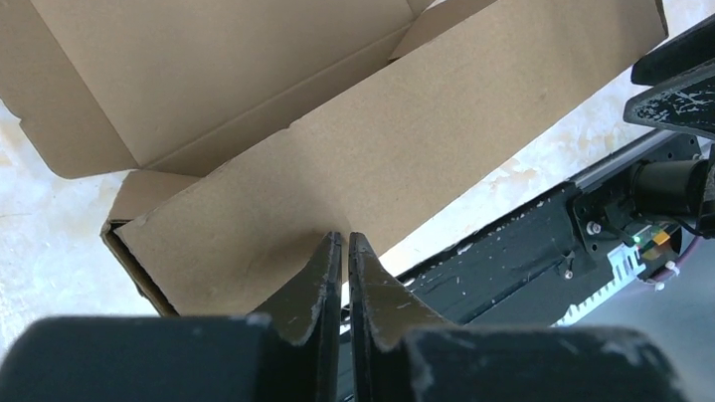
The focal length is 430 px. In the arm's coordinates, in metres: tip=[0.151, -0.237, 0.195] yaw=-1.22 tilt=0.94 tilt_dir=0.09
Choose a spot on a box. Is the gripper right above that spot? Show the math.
Box: pixel (258, 71)
Going straight down, the gripper lands at: (262, 220)
Gap right in the picture ≈ -0.005 m
Gap up in the picture ≈ 0.112 m
Picture right, in the arm's axes = (cos(yaw), sin(yaw)) = (cos(-1.22), sin(-1.22)) = (0.344, -0.939)
Picture up, in the arm's axes = (-sin(yaw), cos(yaw)) = (0.939, 0.344)
Move = gap right * picture right + gap up * picture up = -0.005 * (0.344, -0.939) + 0.112 * (0.939, 0.344) = (0.103, 0.043) m
Goal = tip + move = (0.151, -0.237) + (0.103, 0.043) = (0.254, -0.194) m
Distance to move = sqrt(0.103^2 + 0.043^2) = 0.112 m
Lined up (within 0.02 m)? 0.112 >= 0.02, so no
